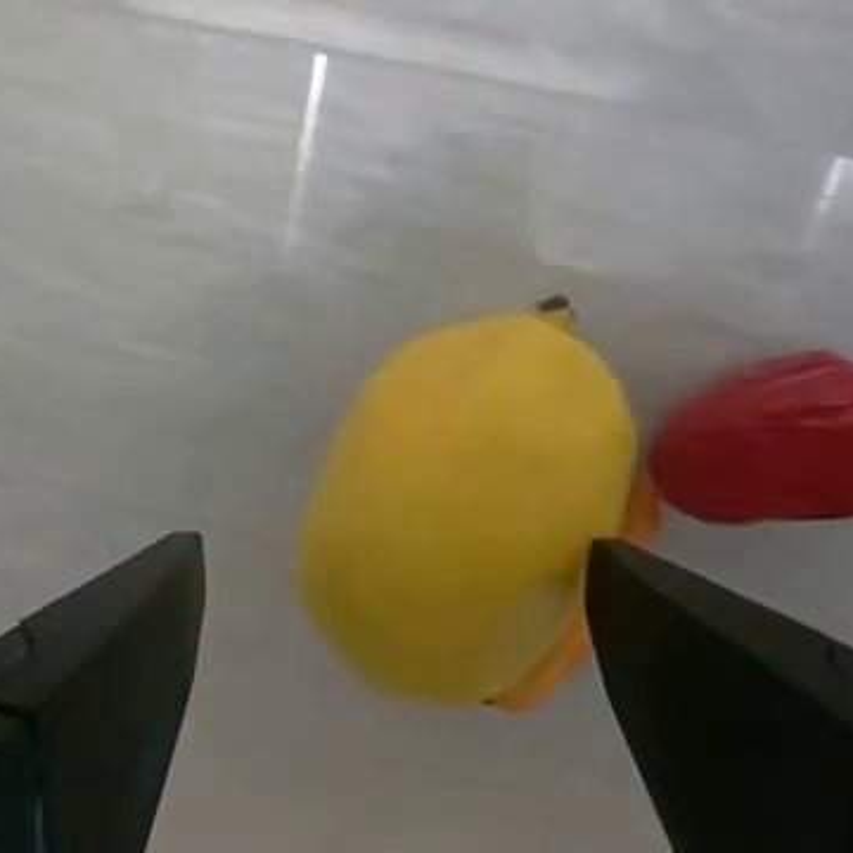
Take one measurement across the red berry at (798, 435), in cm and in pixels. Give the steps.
Physical size ≈ 3.0 cm
Edge pixels: (796, 354), (802, 520)
Size in pixels = √((802 − 796)² + (520 − 354)²) = 166 px
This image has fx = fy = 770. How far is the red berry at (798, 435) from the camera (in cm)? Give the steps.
Depth = focal length × physical size ÷ size in pixels = 770 × 3.0 ÷ 166 = 13.9 cm
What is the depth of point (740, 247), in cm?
14.1
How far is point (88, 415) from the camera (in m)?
0.168
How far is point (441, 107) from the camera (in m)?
0.142
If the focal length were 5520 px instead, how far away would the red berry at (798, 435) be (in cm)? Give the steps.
Depth = focal length × physical size ÷ size in pixels = 5520 × 3.0 ÷ 166 = 99.8 cm
